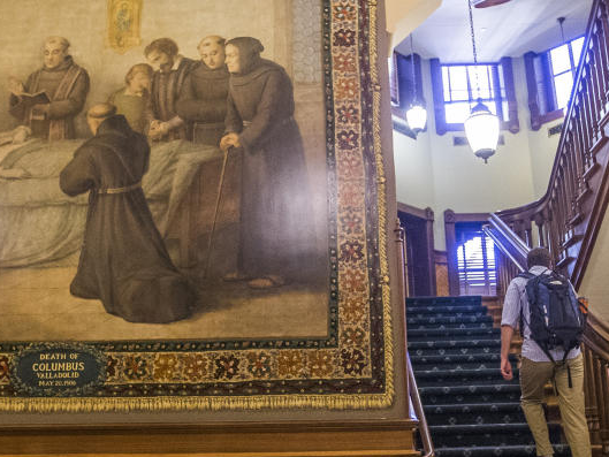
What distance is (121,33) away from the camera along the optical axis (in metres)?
4.91

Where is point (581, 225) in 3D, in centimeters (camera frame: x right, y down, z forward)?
(258, -3, 759)

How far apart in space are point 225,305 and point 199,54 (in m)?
1.61

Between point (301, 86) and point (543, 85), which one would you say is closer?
point (301, 86)

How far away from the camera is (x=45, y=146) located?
4.67 metres

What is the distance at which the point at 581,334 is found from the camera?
16.5 feet

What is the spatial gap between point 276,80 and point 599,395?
297 centimetres

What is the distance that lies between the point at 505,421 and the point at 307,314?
2.32m

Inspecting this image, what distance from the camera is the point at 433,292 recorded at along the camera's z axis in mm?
11675

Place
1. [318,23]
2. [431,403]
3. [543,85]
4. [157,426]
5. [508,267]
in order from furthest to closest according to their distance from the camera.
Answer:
[543,85] > [508,267] > [431,403] > [318,23] > [157,426]

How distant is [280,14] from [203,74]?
2.10 ft

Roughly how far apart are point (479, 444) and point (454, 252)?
6.47 metres

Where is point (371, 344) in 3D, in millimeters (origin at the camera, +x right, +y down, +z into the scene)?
(362, 642, 4344)

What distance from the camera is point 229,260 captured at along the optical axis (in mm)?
4490

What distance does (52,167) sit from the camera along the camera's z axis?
4628 mm

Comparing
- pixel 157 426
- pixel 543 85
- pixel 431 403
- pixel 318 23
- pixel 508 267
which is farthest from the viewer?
pixel 543 85

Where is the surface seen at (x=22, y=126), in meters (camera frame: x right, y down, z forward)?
(-1.76, -0.64, 4.72)

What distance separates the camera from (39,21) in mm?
4935

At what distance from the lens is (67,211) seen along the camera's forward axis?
455cm

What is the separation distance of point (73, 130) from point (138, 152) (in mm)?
449

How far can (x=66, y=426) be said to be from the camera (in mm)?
4084

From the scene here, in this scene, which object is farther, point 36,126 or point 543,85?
point 543,85

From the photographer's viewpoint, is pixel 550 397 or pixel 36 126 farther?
pixel 550 397
